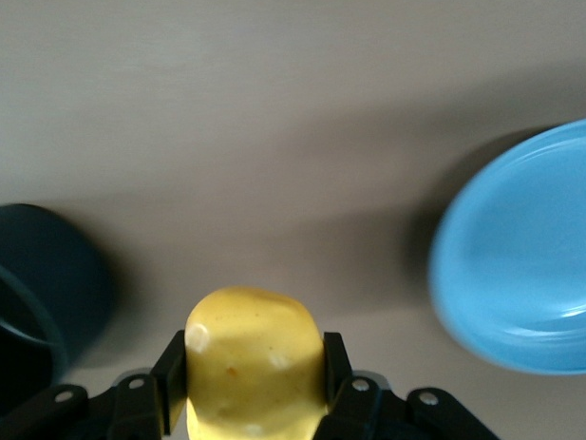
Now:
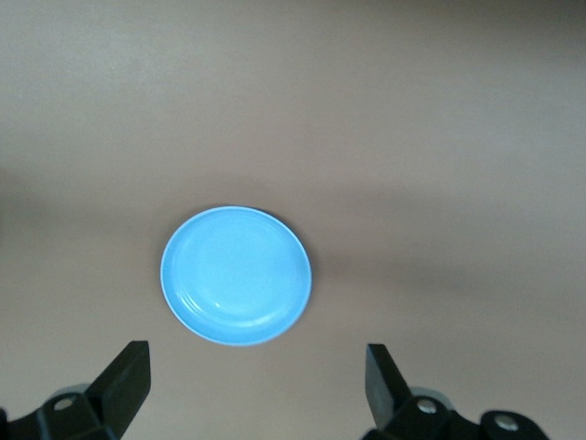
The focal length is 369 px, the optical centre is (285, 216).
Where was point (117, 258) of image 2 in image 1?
[339, 280]
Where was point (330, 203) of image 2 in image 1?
out of view
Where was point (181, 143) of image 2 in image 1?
[416, 46]
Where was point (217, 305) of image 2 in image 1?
[531, 314]
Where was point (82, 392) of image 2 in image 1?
on the gripper
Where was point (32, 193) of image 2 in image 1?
[187, 217]
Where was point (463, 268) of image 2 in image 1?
out of view
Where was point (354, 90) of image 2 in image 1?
out of view
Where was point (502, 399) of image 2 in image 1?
out of view
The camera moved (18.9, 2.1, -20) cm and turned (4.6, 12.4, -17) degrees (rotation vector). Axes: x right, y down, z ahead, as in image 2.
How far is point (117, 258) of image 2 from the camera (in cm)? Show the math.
In image 1: (339, 280)
Lens distortion: small
Corrected for the turn = (339, 280) rotated by (-4.6, -12.4, 17) degrees = (234, 312)
Disparity in x = 234 - 117 = 117 px
Pixels from centre = 234 - 285 = -51 px
Depth = (focal length * move right - pixels from centre * move ahead) / disparity = (369 * 18.9 - (-51) * (-20)) / 117 = (6974.1 - 1020) / 117 = 5954.1 / 117 = 50.9 cm
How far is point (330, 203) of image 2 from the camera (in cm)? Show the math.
In image 1: out of view, so can't triangulate
Depth ≈ 48.3 cm
